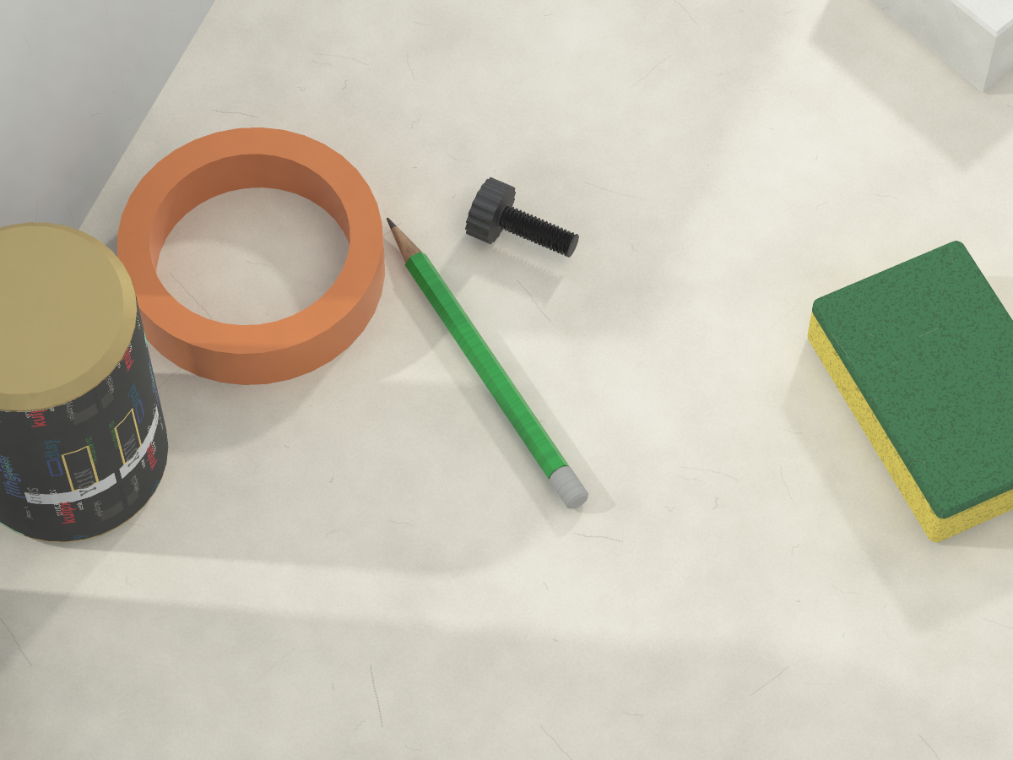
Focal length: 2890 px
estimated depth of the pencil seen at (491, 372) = 1084 millimeters
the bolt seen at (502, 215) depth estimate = 1109 millimeters
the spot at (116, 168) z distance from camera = 1138 millimeters
